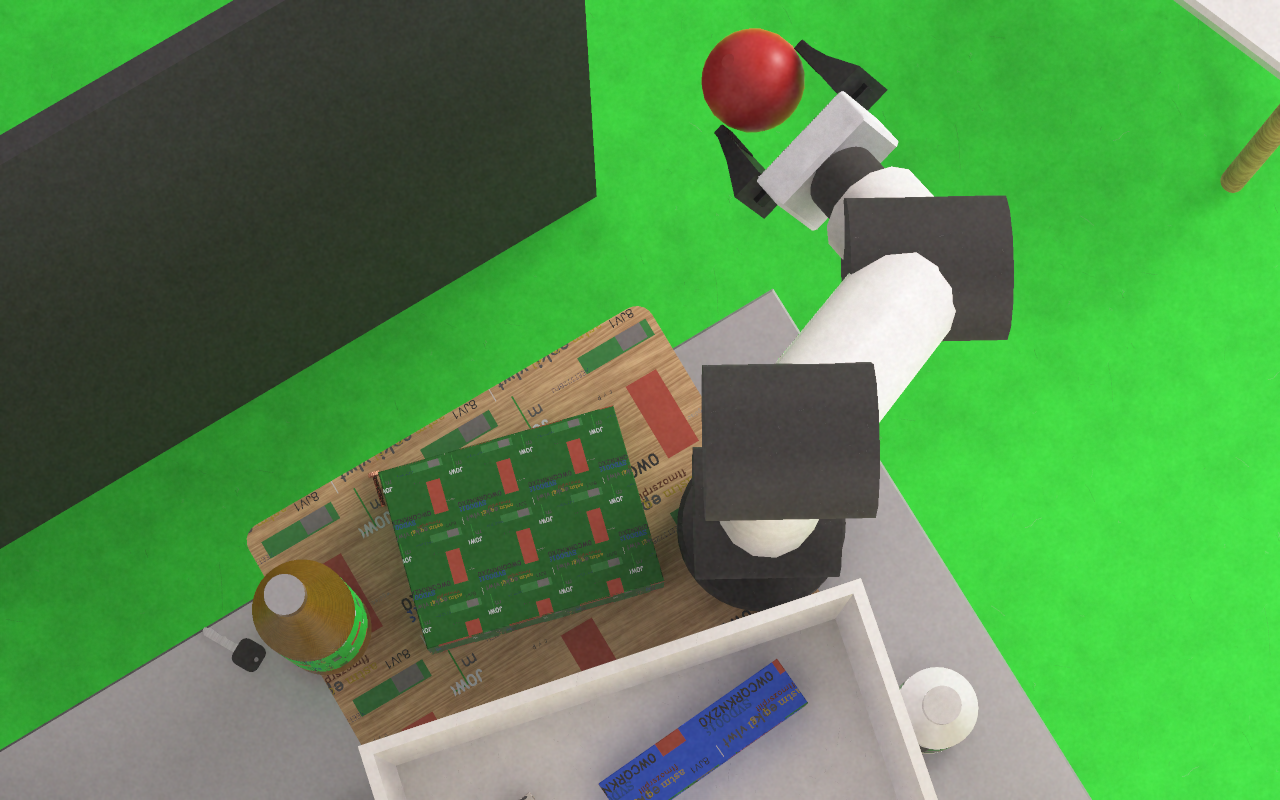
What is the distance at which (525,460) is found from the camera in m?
2.504

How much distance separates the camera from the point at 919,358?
2129 millimetres

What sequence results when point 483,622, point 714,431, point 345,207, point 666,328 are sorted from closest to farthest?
point 714,431 < point 483,622 < point 345,207 < point 666,328

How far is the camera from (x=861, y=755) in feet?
8.278

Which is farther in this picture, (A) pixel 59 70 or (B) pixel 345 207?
(A) pixel 59 70

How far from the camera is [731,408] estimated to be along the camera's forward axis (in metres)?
2.021

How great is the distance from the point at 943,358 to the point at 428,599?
1155mm

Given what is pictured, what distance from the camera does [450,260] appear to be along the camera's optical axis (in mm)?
3405

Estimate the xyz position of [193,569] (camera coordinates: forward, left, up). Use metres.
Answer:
(3.459, 0.503, -0.191)

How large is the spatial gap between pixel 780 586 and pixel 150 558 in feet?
3.803

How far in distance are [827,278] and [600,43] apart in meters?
0.380

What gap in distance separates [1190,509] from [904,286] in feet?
4.661

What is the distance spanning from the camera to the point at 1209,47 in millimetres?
3556

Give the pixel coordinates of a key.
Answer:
[240,650]

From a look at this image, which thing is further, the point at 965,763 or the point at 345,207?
the point at 345,207

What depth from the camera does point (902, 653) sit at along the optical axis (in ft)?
8.332

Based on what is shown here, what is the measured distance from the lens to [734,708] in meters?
2.493

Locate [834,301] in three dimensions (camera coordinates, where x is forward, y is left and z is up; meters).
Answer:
(2.129, -0.135, 0.068)
